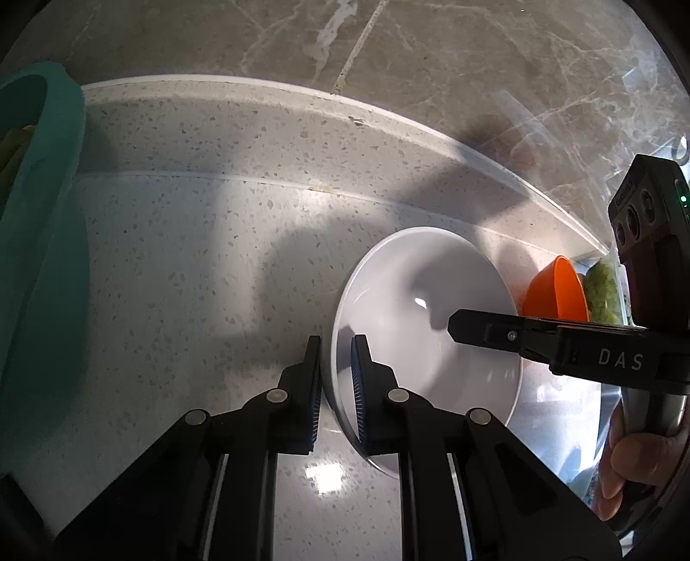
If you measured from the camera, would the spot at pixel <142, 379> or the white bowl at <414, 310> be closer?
the spot at pixel <142, 379>
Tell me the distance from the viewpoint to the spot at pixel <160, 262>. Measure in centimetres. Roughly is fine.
Depth: 13 cm.
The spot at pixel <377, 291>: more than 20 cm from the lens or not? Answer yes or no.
No
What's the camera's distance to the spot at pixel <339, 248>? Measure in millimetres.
Roughly 167 mm from the viewpoint.
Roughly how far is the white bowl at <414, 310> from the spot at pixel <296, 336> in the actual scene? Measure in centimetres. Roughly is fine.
My estimate is 7 cm.
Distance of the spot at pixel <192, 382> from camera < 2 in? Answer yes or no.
No
